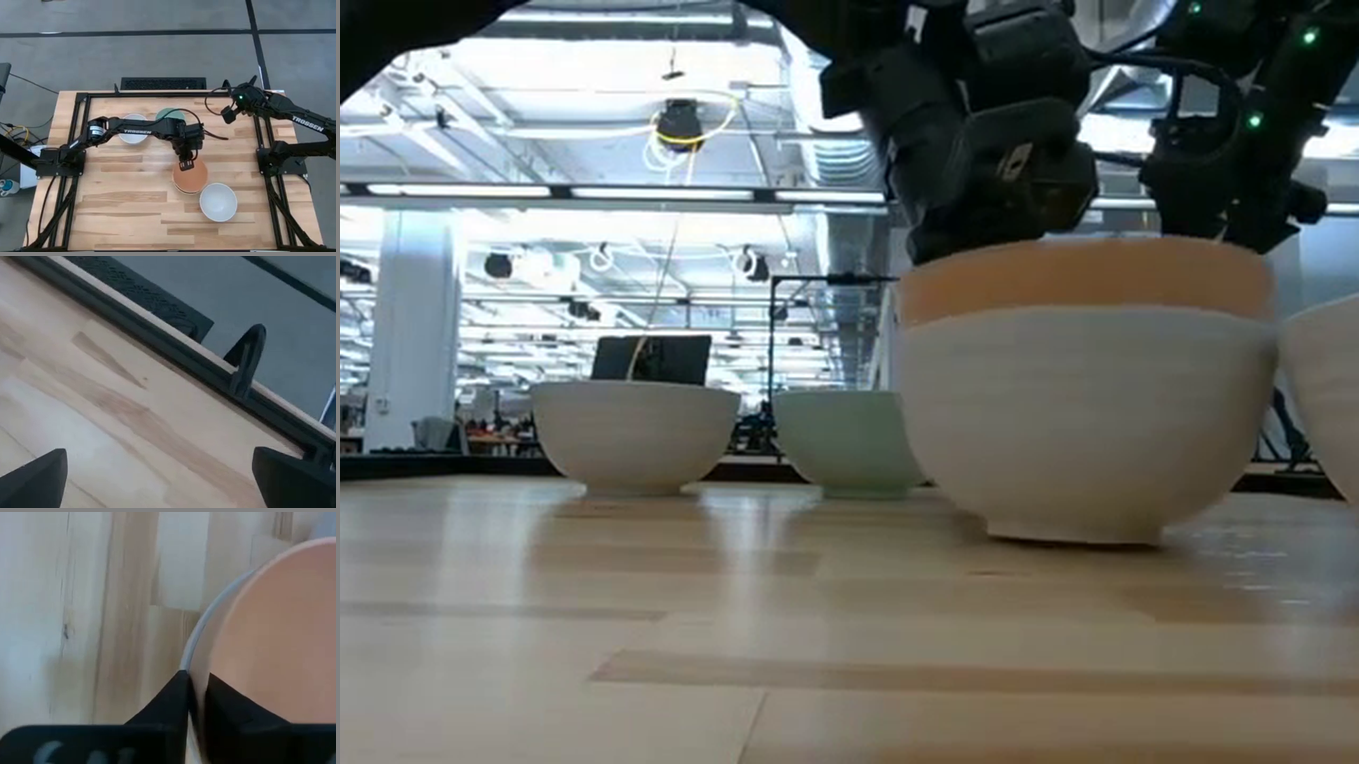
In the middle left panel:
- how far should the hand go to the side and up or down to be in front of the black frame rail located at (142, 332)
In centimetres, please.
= left 0.2; up 2.7
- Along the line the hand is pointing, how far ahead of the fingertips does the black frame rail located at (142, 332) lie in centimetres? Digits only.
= 24.0
